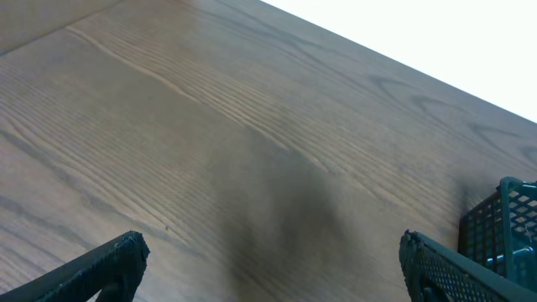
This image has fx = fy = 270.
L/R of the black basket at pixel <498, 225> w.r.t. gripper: right
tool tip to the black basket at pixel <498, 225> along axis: 0.16 metres
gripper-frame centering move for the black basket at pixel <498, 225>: 0.26 metres right and 0.13 metres down
